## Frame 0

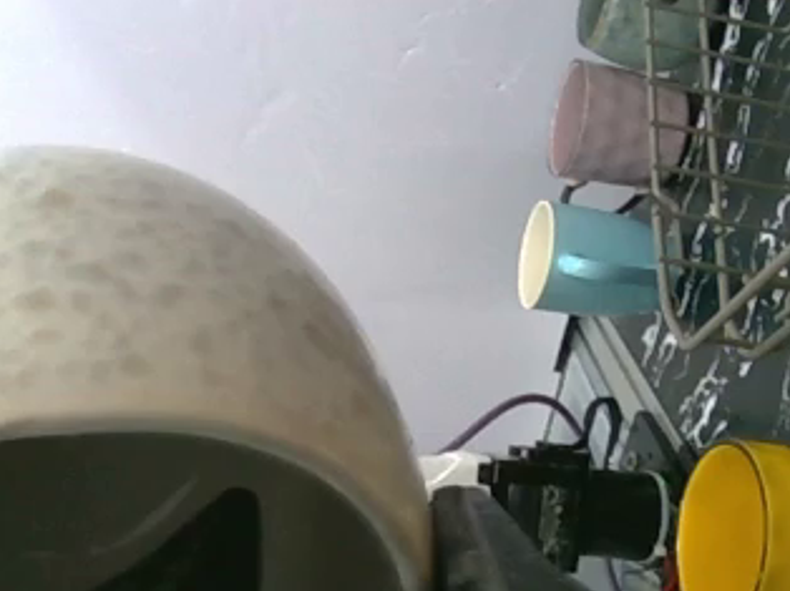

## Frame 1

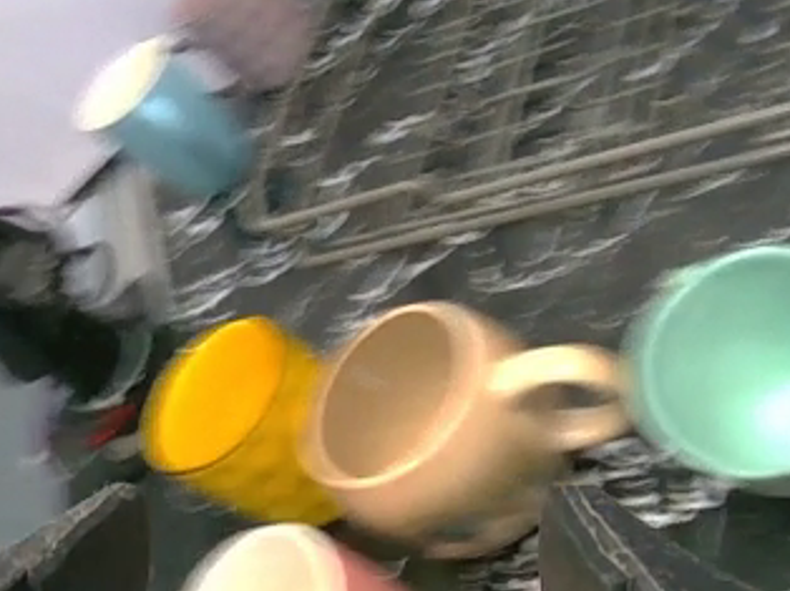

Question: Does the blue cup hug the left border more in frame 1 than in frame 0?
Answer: yes

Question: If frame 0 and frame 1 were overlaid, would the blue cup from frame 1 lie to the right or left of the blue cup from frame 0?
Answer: left

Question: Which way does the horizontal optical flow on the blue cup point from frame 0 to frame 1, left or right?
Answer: left

